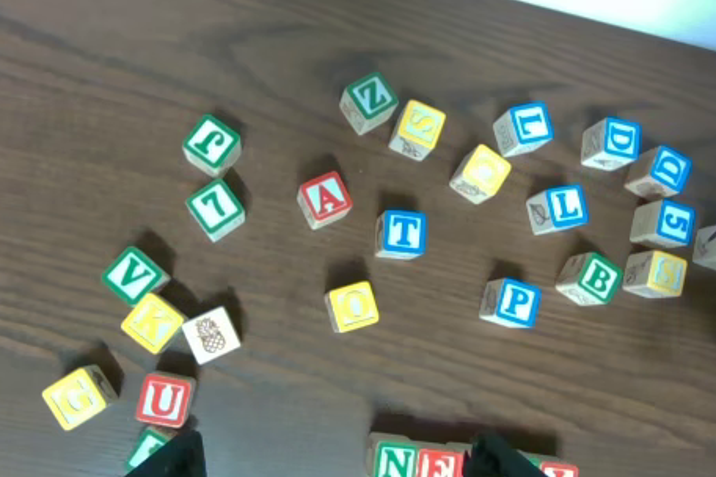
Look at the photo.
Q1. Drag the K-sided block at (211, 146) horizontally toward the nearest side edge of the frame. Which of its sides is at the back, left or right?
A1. right

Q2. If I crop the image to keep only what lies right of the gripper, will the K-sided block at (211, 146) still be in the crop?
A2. no

